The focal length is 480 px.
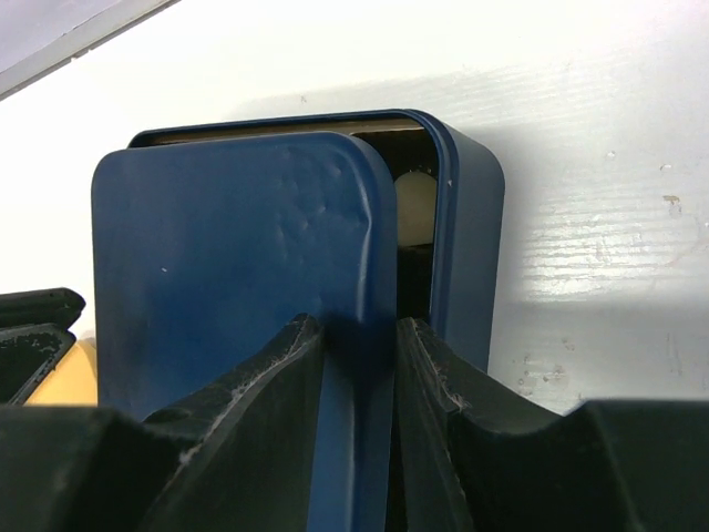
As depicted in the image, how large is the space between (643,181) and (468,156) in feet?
0.213

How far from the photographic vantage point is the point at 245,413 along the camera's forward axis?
7.4 centimetres

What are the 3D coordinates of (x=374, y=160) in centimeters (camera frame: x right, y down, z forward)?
(0.6, -3.1, 14.3)

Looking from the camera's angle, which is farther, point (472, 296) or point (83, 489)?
point (472, 296)

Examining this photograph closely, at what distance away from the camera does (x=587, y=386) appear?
0.590 ft

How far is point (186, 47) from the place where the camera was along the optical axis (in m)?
0.314

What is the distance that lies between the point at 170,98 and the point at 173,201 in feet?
0.550

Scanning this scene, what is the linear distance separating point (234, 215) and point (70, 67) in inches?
13.06

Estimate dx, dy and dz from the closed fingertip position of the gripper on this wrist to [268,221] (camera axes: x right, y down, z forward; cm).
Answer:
(-3.0, -3.3, 1.2)

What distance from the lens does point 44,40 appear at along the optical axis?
42.9 cm

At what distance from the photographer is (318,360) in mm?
133

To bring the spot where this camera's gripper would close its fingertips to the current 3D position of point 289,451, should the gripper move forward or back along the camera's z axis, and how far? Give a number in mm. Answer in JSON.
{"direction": "back", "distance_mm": 59}

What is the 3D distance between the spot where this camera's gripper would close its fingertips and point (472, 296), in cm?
5.1

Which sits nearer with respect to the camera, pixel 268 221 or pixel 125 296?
pixel 268 221

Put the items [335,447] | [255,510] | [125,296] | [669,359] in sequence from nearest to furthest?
[255,510] < [335,447] < [669,359] < [125,296]

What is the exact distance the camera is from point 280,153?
157 millimetres

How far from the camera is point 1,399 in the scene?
0.193 metres

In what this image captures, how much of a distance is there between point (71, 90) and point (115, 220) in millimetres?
254

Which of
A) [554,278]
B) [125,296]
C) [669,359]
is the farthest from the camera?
[125,296]

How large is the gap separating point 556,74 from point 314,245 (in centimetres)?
12.1

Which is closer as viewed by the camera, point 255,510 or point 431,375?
point 255,510

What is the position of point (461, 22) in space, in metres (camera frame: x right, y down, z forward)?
(0.047, -0.107, 0.208)

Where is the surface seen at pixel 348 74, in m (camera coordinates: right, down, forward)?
(-0.003, -0.096, 0.242)

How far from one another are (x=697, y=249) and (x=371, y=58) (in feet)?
0.536

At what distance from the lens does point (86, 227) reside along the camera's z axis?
0.385m

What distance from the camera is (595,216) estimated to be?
0.585 feet

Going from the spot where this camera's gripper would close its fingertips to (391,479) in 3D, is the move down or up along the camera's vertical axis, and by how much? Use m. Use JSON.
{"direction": "down", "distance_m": 0.050}
